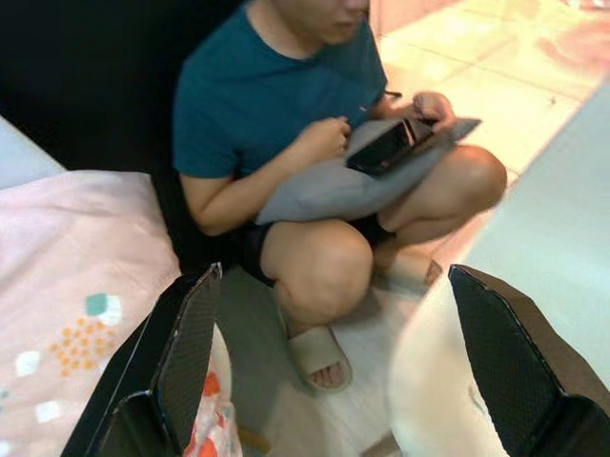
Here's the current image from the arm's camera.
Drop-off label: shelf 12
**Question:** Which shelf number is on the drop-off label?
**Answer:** Shelf 12.

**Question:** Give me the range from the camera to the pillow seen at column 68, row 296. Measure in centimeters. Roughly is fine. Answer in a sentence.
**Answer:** The pillow seen at column 68, row 296 lies at roughly 41 centimeters from the camera.

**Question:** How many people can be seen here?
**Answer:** Just one person.

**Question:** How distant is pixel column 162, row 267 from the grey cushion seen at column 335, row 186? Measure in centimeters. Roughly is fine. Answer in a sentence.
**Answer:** The distance separating the grey cushion seen at column 335, row 186 and pixel column 162, row 267 is roughly 26 centimeters.

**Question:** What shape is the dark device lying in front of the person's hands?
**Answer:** It is a flat rectangle.

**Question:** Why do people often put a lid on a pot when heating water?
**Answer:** A lid keeps heat in, so the water boils sooner.

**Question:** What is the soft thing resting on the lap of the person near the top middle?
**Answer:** It is a grey cushion.

